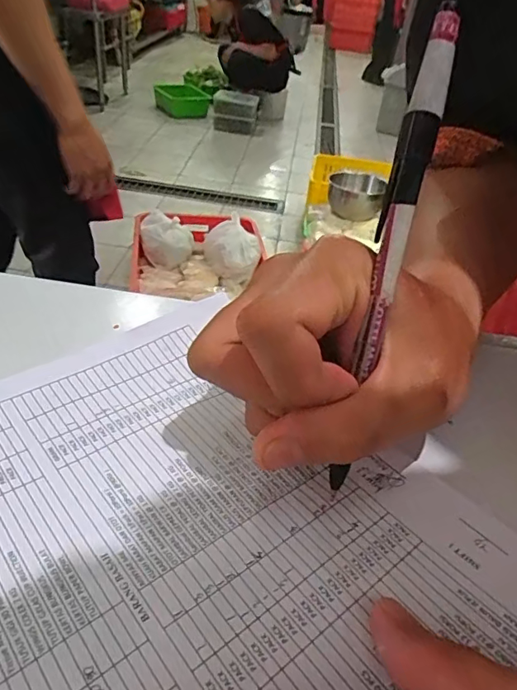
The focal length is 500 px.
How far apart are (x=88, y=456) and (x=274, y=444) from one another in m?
0.076

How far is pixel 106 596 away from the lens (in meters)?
0.142

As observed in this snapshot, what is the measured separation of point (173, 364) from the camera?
0.762ft

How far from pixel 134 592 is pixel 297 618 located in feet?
0.164

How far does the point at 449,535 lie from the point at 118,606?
11.5 cm

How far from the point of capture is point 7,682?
0.121 meters

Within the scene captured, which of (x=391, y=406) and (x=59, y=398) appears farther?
(x=59, y=398)

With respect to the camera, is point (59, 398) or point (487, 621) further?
point (59, 398)

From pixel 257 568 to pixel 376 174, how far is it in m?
2.140

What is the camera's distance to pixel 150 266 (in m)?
1.650

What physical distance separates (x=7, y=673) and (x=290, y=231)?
2.336 meters

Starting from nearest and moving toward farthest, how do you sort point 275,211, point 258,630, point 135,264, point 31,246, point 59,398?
point 258,630, point 59,398, point 31,246, point 135,264, point 275,211

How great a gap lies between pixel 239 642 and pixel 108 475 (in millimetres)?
75

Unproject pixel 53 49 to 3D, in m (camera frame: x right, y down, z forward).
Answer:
(-0.363, -0.518, 0.903)

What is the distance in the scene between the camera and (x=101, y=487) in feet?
0.571

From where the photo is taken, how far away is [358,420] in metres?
0.156

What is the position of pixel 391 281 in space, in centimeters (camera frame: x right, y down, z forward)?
(4.2, -2.0, 16.0)

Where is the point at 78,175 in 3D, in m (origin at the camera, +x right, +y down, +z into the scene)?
(-0.303, -0.282, 0.847)

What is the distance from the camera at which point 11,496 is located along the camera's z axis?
0.166 m

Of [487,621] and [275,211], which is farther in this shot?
[275,211]

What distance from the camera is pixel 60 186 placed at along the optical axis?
949mm

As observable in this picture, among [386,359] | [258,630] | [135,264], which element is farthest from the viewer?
[135,264]

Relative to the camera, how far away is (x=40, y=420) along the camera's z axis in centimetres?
19.5
